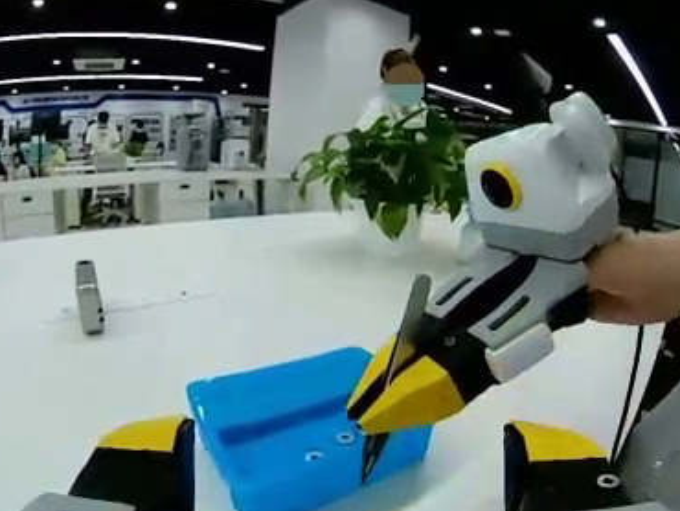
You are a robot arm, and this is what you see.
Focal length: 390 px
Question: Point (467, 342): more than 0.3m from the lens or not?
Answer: no

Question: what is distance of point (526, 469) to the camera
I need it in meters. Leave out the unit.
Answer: 0.08

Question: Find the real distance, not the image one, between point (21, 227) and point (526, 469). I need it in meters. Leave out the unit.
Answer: 2.68

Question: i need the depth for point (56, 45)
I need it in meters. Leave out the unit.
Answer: 3.53

